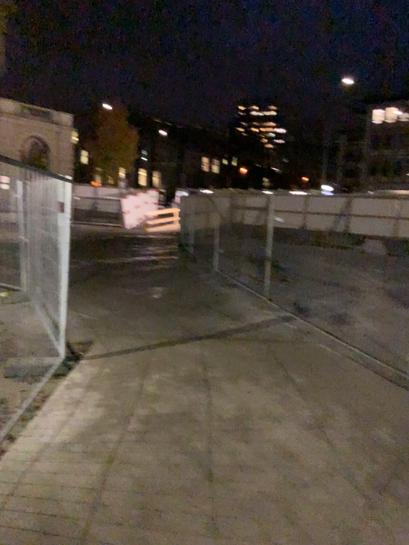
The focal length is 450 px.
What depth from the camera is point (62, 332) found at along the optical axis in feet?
13.5

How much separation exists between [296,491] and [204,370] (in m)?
2.25

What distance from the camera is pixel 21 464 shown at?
2.56 metres

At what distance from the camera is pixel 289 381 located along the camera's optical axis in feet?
14.7

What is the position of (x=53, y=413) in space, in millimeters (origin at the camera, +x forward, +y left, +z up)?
(3277, 1085, -1057)

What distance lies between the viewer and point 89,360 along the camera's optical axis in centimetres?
470

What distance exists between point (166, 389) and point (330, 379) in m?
1.76

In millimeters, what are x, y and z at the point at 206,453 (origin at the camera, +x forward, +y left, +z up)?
(2842, -19, -1170)

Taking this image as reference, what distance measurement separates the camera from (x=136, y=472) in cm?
256

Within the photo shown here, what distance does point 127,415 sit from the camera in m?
3.34

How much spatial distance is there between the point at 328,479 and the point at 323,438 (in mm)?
540

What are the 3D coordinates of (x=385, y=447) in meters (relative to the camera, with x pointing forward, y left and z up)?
(3.05, -1.22, -1.21)

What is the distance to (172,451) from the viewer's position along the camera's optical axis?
9.31 ft

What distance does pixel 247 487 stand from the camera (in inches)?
97.9

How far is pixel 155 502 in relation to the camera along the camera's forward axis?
7.51 ft
